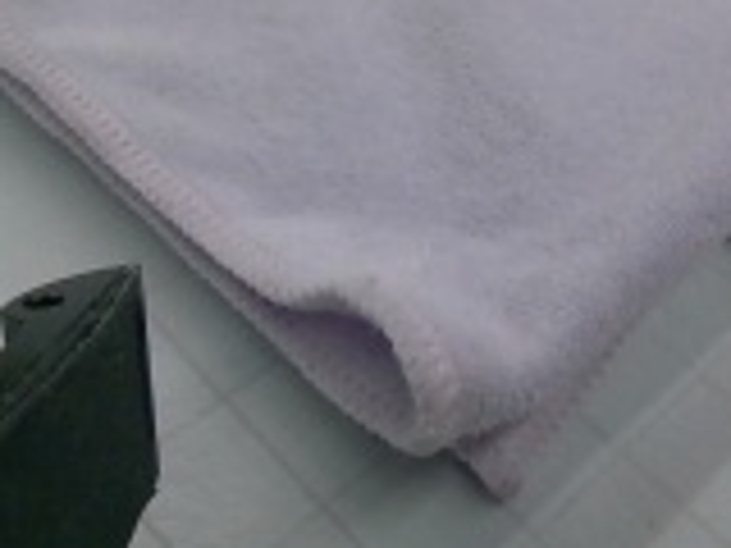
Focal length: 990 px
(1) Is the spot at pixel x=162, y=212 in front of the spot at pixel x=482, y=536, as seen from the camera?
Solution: nope
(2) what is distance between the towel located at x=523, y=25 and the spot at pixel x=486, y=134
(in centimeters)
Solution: 2.9
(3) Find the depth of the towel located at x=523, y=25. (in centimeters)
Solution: 18.5
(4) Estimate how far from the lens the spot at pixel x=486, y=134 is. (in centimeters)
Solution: 17.0
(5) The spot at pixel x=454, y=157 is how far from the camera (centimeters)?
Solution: 16.8
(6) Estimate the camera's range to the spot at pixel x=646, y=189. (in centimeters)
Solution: 15.9
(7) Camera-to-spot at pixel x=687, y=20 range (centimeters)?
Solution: 18.6
